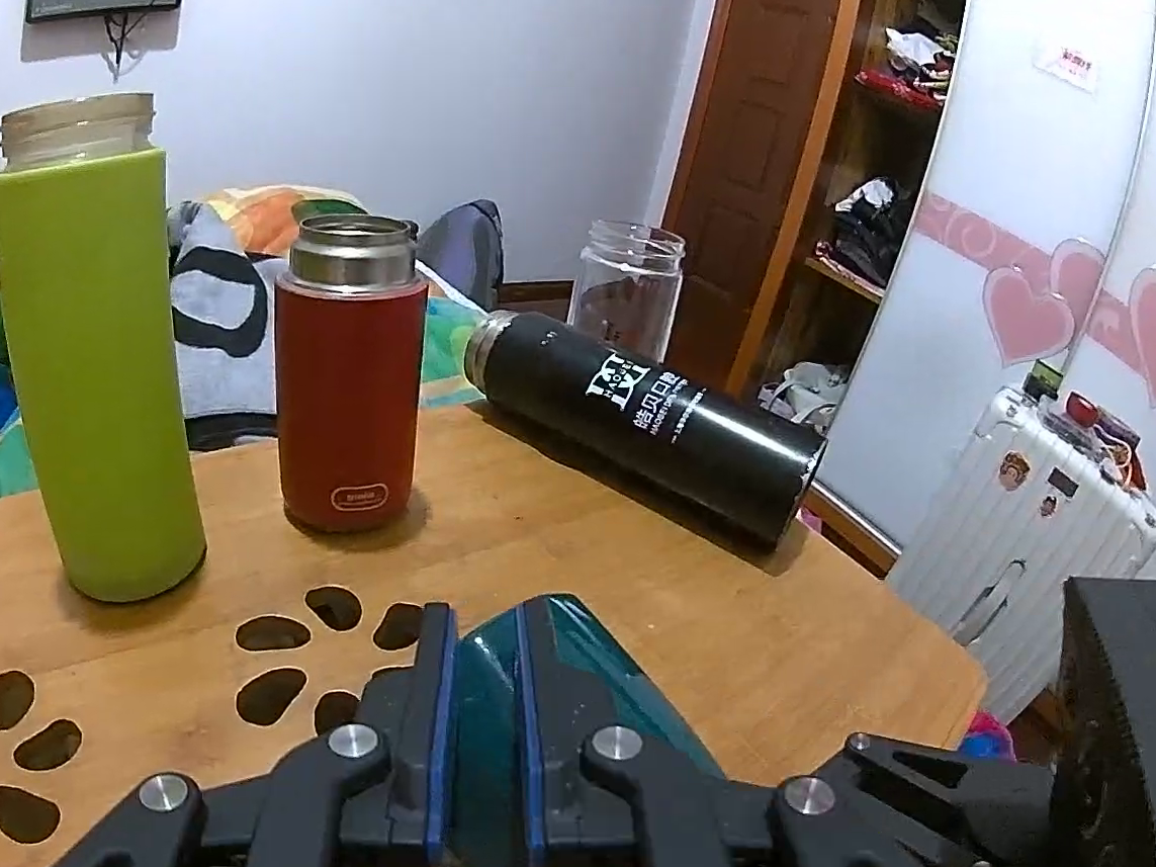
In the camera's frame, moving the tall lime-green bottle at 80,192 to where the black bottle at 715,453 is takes 0.22 m right, 0.07 m down and 0.15 m forward.
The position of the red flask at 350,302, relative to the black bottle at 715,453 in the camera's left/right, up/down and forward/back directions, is 0.16 m left, 0.05 m up and 0.07 m back.
